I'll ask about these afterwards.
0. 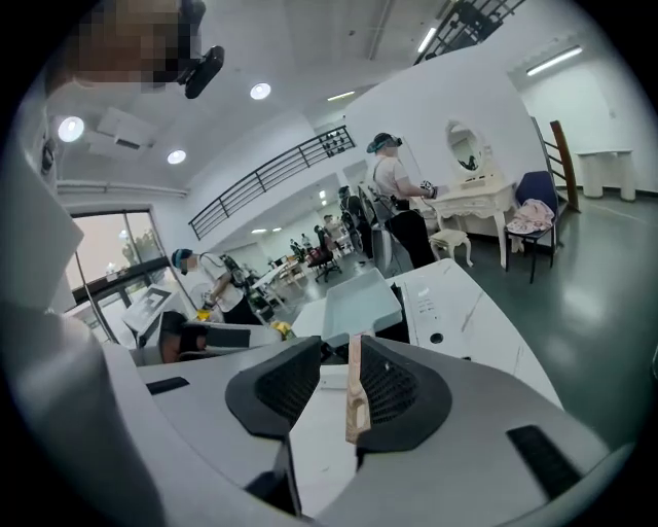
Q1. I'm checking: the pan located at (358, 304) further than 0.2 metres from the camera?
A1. Yes

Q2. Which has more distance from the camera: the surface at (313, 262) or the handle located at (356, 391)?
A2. The surface at (313, 262)

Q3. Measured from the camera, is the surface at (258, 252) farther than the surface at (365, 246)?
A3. Yes

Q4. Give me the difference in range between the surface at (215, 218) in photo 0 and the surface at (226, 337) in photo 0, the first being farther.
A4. Roughly 4.05 metres

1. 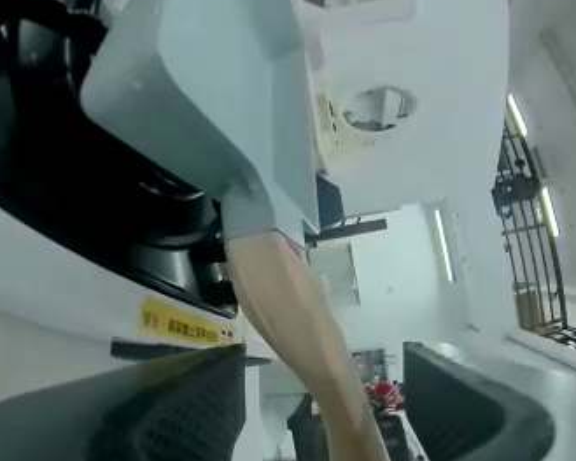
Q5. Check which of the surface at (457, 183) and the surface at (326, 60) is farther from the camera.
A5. The surface at (326, 60)

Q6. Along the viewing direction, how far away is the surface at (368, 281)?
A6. Roughly 4.41 metres

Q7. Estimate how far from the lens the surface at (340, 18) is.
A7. Roughly 2.06 metres

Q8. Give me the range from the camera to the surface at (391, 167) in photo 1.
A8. Roughly 1.91 metres

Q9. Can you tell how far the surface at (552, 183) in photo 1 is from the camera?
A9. Roughly 4.68 metres

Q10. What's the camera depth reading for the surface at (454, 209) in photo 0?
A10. Roughly 1.50 metres

